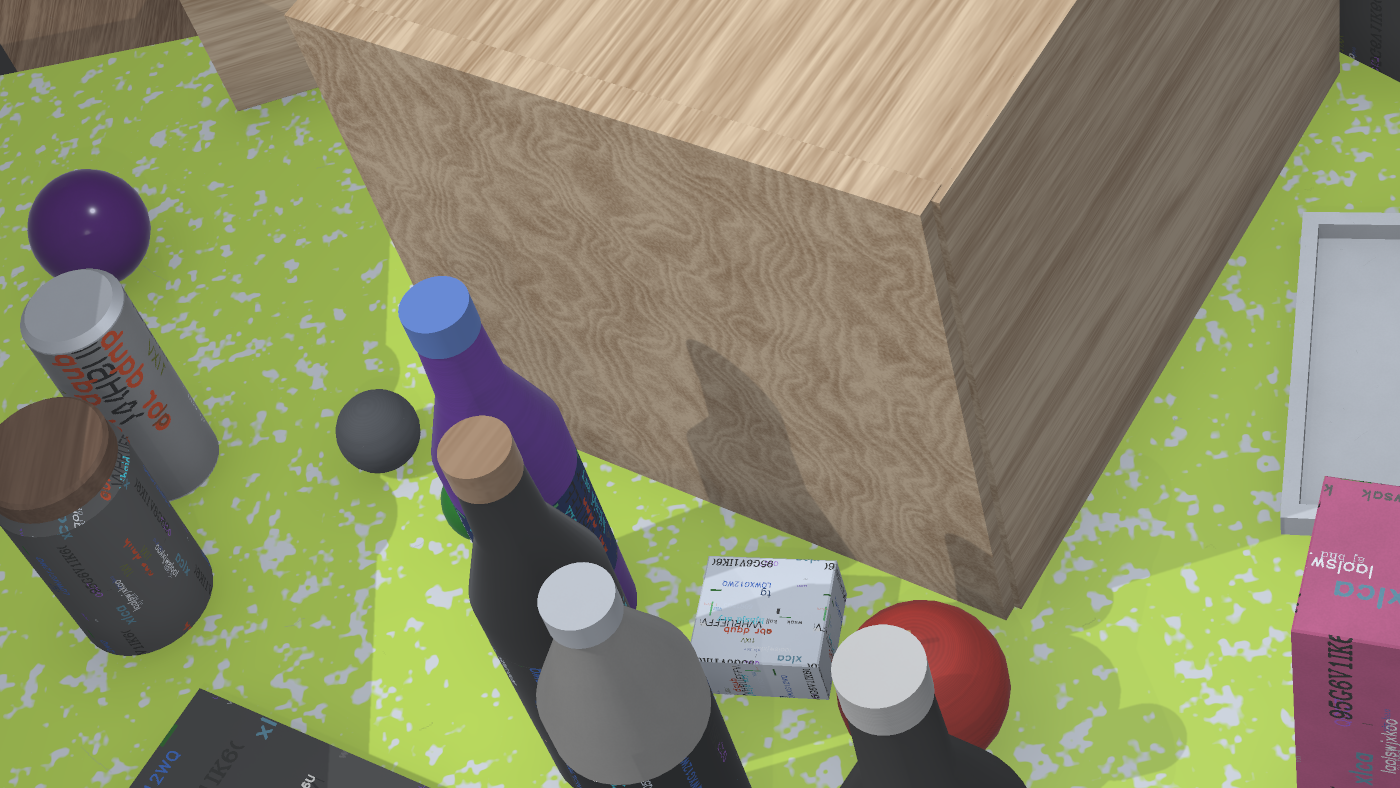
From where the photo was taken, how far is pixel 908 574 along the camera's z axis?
1110mm

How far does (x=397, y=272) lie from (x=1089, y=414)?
1.358ft

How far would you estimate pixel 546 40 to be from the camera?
0.98 metres

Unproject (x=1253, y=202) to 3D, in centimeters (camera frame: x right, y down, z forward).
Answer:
(27.7, -9.6, 119.5)

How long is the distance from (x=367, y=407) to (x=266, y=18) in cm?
28.9

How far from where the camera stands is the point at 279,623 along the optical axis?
46.43 inches

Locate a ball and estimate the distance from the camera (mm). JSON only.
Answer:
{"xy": [378, 431], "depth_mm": 1192}

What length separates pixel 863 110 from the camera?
0.91m

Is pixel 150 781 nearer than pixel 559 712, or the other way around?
pixel 559 712

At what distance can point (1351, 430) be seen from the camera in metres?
1.11

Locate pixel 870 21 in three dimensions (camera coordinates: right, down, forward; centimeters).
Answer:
(6.7, -14.7, 94.2)

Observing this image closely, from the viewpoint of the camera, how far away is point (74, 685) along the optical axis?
1183 millimetres

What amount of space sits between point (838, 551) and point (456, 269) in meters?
0.22

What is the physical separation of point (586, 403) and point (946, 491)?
0.21 meters

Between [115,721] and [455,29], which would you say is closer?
[455,29]

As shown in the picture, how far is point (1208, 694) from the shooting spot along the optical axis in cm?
104.7

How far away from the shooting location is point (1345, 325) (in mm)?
1147

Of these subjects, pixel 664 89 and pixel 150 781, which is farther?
pixel 150 781
